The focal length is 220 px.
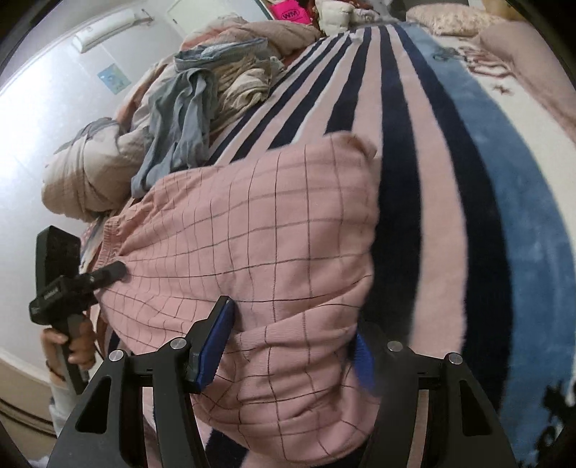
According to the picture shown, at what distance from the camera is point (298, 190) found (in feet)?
0.36

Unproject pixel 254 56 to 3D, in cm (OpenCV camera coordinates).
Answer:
(-6.9, -44.9, 38.2)

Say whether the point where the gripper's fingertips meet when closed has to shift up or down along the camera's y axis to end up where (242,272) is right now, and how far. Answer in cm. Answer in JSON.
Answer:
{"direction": "up", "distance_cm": 2.2}

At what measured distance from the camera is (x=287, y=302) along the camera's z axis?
0.10m

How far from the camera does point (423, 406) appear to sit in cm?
6.7

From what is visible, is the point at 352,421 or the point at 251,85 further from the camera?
the point at 251,85

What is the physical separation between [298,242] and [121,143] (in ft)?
1.90

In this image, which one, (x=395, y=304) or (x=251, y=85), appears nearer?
(x=395, y=304)

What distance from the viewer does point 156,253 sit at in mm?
172

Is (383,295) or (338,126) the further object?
(338,126)

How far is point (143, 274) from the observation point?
0.563 feet

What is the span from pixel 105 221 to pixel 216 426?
2.431ft

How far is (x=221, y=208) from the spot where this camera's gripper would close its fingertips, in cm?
7.2

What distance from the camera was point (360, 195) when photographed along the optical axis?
0.11 metres

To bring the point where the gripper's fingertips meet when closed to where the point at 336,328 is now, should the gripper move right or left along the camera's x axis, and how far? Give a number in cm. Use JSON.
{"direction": "right", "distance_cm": 2.2}

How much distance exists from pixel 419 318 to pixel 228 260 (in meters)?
0.11

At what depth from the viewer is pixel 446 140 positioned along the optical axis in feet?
0.46

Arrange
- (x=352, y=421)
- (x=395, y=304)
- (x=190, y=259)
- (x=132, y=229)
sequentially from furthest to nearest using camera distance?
1. (x=132, y=229)
2. (x=190, y=259)
3. (x=395, y=304)
4. (x=352, y=421)

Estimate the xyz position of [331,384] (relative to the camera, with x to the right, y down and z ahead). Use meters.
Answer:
(0.022, 0.064, 0.086)

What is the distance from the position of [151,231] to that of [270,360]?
0.16 meters

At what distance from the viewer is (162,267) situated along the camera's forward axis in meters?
0.16

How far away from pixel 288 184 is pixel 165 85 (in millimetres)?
531

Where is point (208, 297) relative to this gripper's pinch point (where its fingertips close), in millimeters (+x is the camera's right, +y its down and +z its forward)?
(-48, -4, 2)

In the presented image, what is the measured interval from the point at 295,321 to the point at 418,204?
0.358 ft

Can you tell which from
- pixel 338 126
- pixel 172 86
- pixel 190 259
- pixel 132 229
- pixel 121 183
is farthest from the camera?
pixel 121 183

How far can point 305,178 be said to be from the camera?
112 millimetres

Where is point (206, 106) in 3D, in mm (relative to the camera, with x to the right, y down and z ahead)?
(-158, -283, 369)
